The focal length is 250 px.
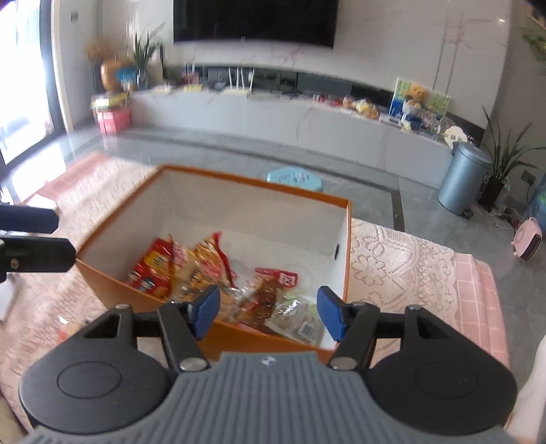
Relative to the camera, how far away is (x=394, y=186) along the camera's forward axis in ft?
4.378

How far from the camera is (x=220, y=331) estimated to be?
19.5 cm

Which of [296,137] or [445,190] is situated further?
[296,137]

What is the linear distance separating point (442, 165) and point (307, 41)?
1.089 meters

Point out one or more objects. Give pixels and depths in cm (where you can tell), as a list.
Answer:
- pink lace cloth (403,269)
- light blue stool (295,179)
- small snack packet (65,329): 25.8 cm
- clear packet (300,321)

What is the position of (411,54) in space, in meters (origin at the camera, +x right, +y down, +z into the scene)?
(0.832, -1.049, 1.081)

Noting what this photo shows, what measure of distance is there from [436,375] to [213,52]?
2.017 m

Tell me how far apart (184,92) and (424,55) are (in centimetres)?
160.2

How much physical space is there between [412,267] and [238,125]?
1.506m

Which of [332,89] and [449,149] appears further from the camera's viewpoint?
[332,89]

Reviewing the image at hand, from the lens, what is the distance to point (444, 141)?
1.202 meters

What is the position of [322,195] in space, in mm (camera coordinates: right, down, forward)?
(66, -46, 324)

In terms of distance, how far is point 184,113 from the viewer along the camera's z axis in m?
1.643

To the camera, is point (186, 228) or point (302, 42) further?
point (302, 42)

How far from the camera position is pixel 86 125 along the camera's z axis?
194.8cm

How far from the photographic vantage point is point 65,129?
5.992 feet

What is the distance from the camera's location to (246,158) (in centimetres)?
145.6

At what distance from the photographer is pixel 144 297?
202 mm
